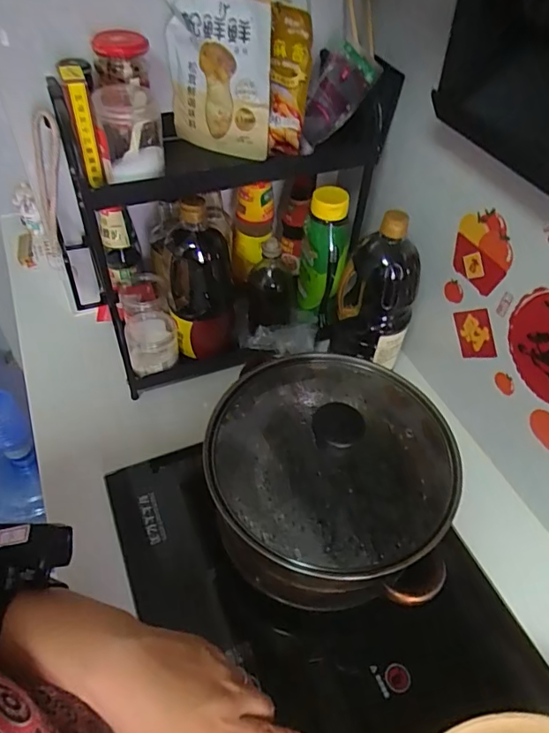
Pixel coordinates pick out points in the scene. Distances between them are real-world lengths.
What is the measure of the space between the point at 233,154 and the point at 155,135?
0.125 m

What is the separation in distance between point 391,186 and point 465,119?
0.186 metres

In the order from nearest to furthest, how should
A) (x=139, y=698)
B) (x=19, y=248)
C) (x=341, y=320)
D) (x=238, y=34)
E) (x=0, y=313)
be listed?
(x=139, y=698) < (x=238, y=34) < (x=341, y=320) < (x=19, y=248) < (x=0, y=313)

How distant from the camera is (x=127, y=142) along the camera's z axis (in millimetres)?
579

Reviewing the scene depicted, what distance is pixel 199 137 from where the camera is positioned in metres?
0.680

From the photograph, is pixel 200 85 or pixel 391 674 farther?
pixel 200 85

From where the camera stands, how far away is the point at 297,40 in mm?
587

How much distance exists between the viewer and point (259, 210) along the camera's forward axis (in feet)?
2.559

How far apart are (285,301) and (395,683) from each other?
538 mm

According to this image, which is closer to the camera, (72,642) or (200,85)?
(72,642)

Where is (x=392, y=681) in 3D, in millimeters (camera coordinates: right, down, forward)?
(127, 340, 545)

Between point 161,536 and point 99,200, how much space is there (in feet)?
1.396

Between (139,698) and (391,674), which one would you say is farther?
(391,674)

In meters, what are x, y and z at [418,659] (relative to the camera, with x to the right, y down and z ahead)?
(0.291, 0.589, 1.016)

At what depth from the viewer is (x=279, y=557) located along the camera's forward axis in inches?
17.63

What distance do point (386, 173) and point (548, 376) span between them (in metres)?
0.364

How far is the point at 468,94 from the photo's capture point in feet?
1.818

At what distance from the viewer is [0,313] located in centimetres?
132.7

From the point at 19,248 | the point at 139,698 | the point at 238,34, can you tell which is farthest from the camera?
the point at 19,248

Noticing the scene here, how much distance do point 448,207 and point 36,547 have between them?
703 millimetres

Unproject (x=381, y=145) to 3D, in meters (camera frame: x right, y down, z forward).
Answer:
(0.152, -0.313, 0.715)

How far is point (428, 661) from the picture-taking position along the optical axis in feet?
3.314

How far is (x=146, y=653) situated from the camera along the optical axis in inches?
13.33
